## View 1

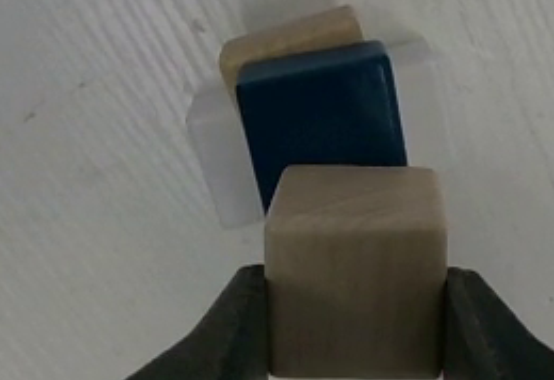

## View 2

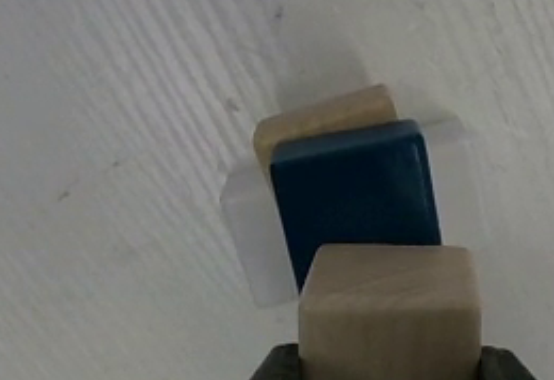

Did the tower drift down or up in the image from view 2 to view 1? up
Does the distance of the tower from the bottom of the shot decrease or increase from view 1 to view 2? decrease
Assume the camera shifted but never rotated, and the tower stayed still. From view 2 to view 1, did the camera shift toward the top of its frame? no
